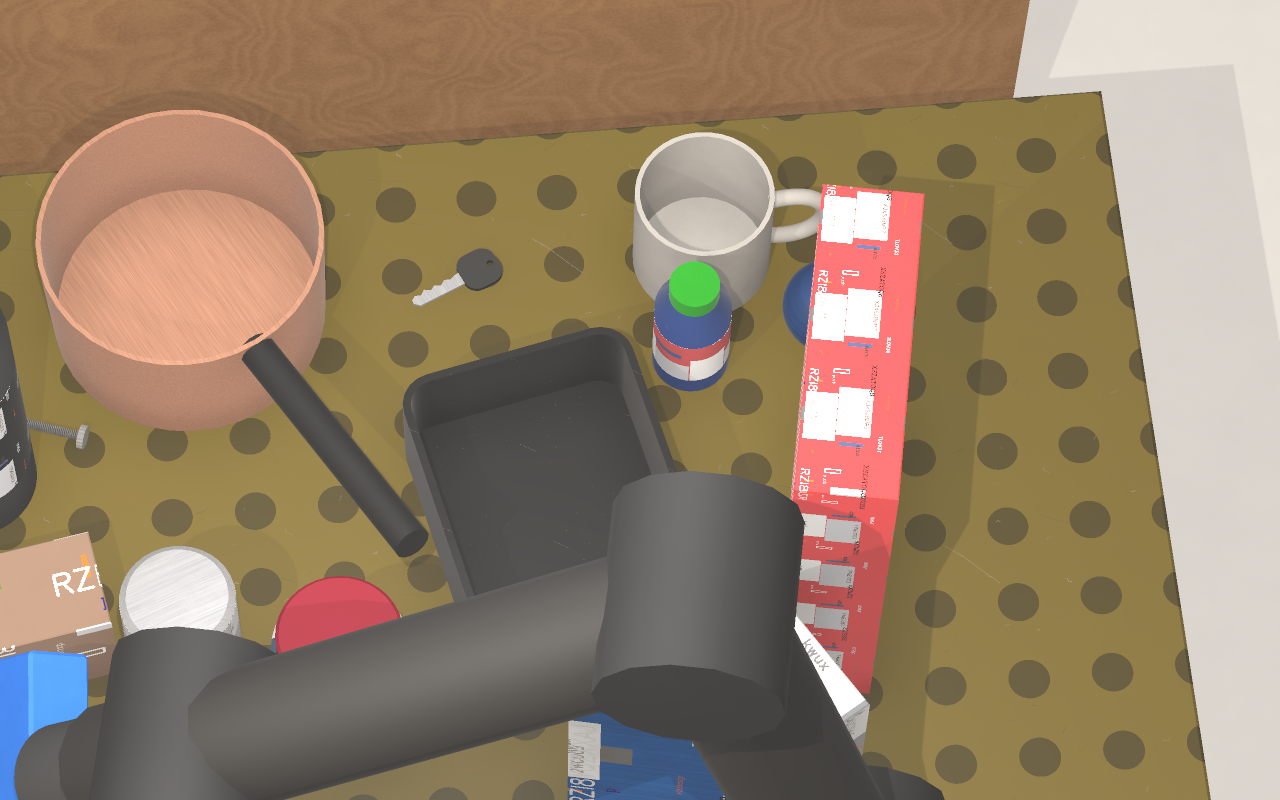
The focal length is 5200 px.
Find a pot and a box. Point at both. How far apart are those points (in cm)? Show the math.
Pot: pixel (199, 287), depth ~ 315.4 cm
Box: pixel (854, 415), depth ~ 282.4 cm
Difference in the image plane ~ 39.1 cm
Depth difference = 315.4 - 282.4 = 33.0 cm
Distance = sqrt(difference in the image plane**2 + depth difference**2) = sqrt(39.1**2 + 33.0**2) = 51.2 cm
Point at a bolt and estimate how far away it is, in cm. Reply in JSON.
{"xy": [62, 431], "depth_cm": 310.5}
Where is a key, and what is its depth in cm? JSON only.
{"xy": [466, 275], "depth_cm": 316.2}
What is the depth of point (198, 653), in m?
2.683
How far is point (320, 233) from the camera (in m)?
3.069
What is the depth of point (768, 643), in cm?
249.9
